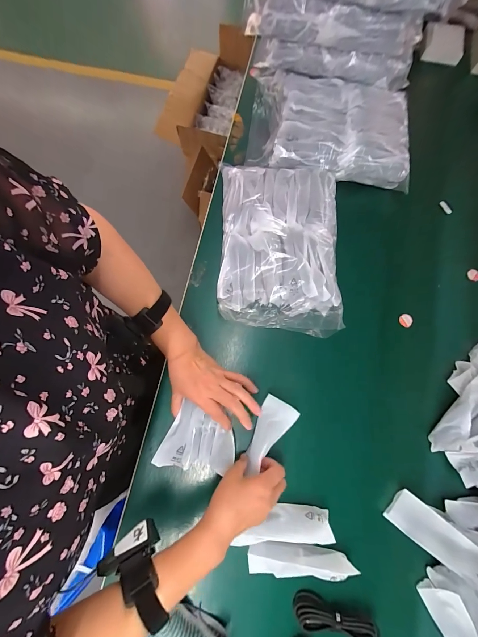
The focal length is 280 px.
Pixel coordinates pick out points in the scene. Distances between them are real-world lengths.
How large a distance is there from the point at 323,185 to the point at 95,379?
500 mm

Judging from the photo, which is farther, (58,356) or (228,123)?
(228,123)

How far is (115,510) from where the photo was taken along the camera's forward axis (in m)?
0.67

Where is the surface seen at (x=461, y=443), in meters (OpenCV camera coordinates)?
(0.352, 0.199, 0.448)

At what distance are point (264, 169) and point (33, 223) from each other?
0.42 m

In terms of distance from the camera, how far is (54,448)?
7.45 inches

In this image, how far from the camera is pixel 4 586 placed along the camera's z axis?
16.9cm

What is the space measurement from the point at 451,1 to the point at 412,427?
0.69 metres

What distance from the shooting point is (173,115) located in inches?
47.83

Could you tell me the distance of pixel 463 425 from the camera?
45.0cm

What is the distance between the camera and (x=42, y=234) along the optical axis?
245mm

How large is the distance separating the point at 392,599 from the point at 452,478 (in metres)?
0.20

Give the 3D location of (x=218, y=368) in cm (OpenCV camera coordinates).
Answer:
(-3.3, 8.1, 45.2)

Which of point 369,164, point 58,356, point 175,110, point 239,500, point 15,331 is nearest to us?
point 15,331

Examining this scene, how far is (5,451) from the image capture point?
17.0cm

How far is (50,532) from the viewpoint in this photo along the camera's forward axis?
0.633 feet

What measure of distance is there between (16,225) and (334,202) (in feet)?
1.57

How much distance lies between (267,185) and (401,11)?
339 mm

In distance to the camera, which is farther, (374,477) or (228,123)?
(228,123)

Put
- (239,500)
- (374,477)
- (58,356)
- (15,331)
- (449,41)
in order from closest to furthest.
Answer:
(15,331) → (58,356) → (239,500) → (374,477) → (449,41)

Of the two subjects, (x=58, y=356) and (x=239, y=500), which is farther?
(x=239, y=500)

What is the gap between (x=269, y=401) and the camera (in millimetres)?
460

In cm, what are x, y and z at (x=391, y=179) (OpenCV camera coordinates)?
(29.5, -26.9, 54.8)
